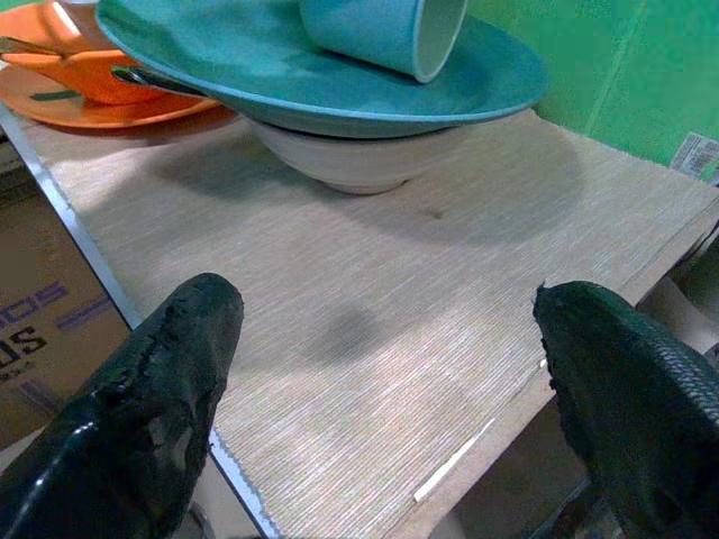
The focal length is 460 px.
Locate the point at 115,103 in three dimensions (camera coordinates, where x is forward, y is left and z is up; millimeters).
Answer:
(343, 185, 121)

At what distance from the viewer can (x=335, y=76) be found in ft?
0.888

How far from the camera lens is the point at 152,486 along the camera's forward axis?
6.2 centimetres

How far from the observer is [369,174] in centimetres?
23.5

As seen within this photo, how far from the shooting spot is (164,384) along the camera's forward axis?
2.60 inches

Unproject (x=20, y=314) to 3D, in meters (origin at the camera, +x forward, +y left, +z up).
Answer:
(0.667, 0.499, -0.075)

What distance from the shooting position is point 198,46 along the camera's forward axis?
250mm

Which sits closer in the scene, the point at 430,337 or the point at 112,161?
the point at 430,337

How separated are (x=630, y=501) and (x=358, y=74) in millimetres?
257

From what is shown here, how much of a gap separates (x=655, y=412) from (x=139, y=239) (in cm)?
24.4

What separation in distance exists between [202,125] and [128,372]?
1.035ft

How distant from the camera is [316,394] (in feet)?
0.601

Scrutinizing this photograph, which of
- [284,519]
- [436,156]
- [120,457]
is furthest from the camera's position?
[436,156]

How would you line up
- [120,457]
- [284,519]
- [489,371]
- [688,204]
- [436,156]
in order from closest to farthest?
[120,457], [284,519], [489,371], [436,156], [688,204]

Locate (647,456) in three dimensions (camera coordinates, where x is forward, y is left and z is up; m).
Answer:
(0.065, -0.041, -0.028)

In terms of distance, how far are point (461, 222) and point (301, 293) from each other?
10.4 cm

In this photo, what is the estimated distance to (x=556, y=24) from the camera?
0.320 meters

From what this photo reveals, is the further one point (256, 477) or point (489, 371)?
point (489, 371)

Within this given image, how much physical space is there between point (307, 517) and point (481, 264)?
14.6 cm

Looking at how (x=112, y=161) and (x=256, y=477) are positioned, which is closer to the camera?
(x=256, y=477)

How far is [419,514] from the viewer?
158mm

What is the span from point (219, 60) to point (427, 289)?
0.172 metres

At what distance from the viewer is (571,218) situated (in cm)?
26.9
